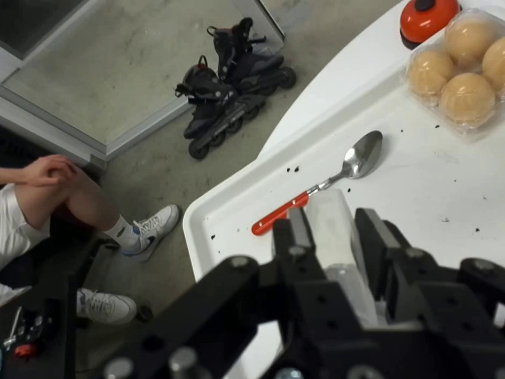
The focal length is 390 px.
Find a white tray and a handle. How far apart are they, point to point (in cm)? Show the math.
White tray: pixel (503, 183), depth ≈ 36.5 cm
Handle: pixel (261, 227), depth ≈ 48.5 cm
Gap across the image ≈ 23.1 cm
Depth gap = 48.5 - 36.5 = 12.0 cm
Total distance = sqrt(gap across the image^2 + depth gap^2) = sqrt(23.1^2 + 12.0^2) = 26.0 cm
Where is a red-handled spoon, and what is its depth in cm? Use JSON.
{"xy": [363, 155], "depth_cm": 43.9}
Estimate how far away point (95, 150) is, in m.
2.26
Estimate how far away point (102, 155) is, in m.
2.27
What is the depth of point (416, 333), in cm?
9.7
